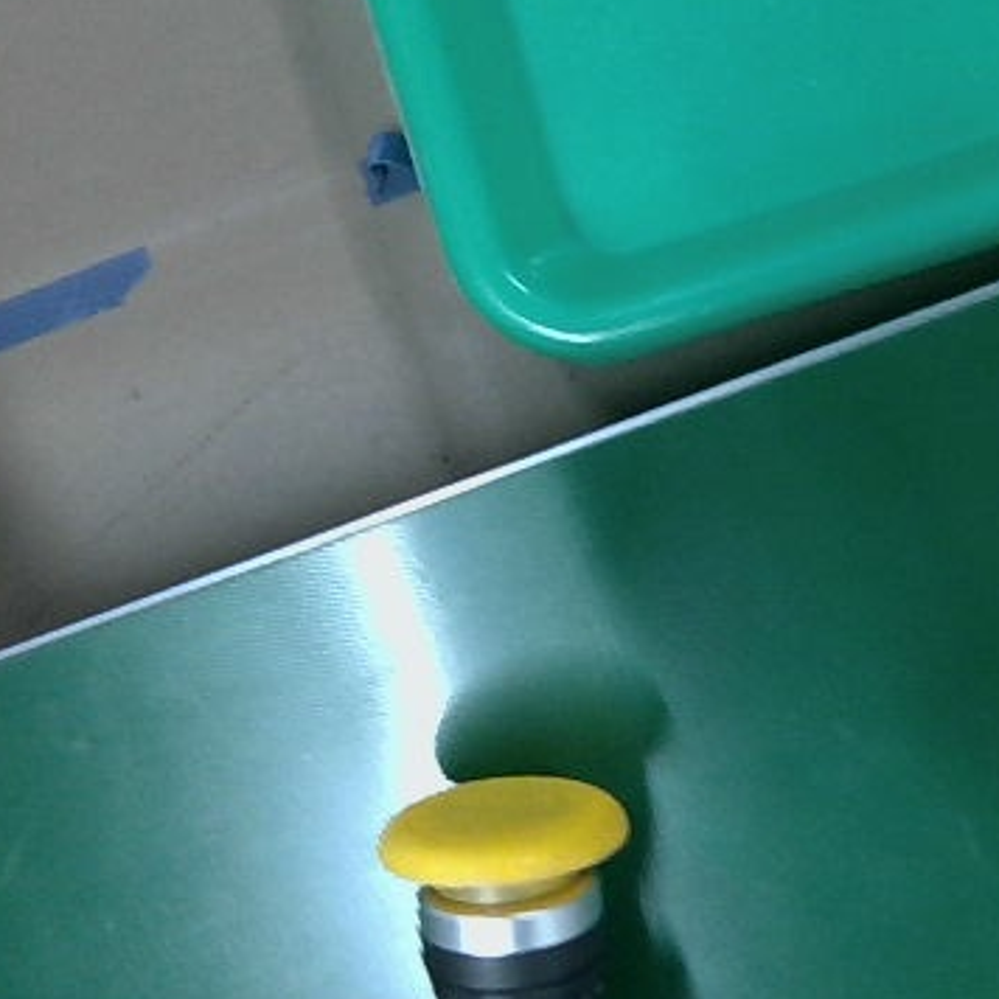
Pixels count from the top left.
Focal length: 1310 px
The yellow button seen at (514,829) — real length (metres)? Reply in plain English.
0.037 m, roughly.

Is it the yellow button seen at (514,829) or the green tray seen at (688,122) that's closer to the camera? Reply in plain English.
The yellow button is nearer.

